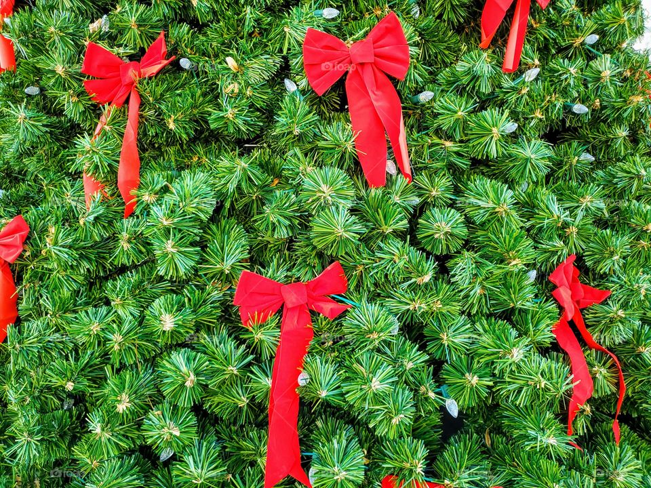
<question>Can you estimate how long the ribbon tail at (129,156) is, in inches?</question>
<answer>Roughly 7.5 inches</answer>
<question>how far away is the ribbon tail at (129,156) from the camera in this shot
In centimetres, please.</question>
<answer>Roughly 94.8 centimetres</answer>
